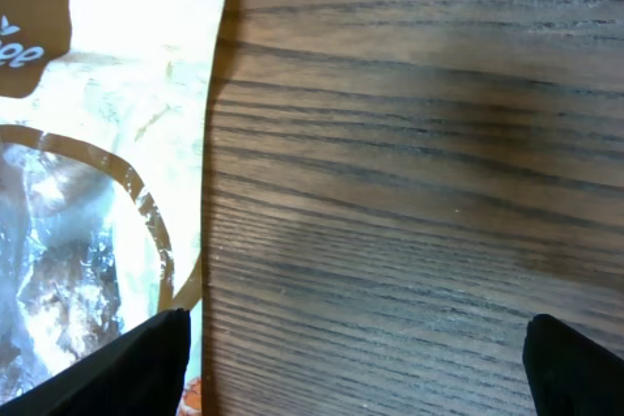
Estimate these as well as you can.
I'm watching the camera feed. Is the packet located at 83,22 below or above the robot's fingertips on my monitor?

above

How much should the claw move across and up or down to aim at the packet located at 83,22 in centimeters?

9.3 centimeters to the left and 6.0 centimeters up

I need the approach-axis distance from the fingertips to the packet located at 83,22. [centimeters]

7.6 centimeters

